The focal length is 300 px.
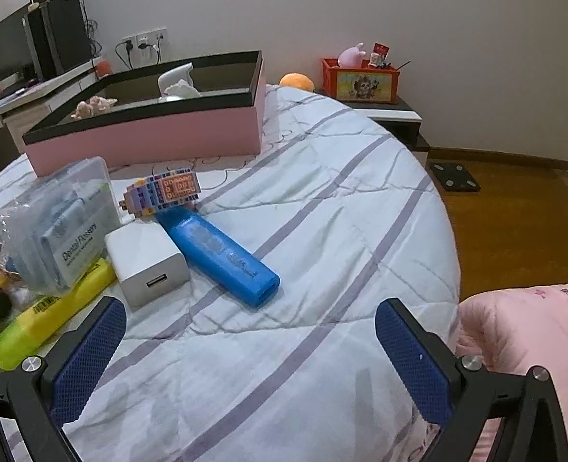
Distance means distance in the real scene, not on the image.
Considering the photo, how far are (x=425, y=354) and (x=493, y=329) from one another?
33.2 cm

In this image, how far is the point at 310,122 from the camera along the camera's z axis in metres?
0.31

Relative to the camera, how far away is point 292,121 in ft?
1.02

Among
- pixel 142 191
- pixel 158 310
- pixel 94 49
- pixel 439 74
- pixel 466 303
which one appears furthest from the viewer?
pixel 439 74

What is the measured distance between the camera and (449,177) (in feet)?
4.75

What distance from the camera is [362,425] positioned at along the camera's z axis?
10.4 cm

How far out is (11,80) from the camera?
1.03m

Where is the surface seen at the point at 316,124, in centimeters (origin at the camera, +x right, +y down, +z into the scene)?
(3.6, -11.2, 30.3)

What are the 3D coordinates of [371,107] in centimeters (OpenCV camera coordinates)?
(38.3, -50.9, 115.0)

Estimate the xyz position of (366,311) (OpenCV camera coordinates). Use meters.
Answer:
(0.042, 0.040, 0.144)

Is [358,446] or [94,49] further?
[94,49]

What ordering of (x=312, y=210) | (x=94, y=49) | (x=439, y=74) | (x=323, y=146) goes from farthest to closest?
(x=439, y=74) → (x=94, y=49) → (x=323, y=146) → (x=312, y=210)

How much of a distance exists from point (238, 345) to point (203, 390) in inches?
1.07

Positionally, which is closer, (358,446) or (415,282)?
(358,446)

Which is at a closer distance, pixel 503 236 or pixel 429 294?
pixel 429 294

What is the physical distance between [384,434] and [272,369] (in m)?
0.06

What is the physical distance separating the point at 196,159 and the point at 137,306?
16.0 centimetres

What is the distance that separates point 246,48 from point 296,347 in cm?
140.7

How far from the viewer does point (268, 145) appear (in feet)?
0.90

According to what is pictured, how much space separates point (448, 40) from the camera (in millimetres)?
1141

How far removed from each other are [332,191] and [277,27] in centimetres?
128.4

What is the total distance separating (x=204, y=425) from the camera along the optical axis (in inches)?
3.99

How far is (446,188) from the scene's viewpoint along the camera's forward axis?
1389mm
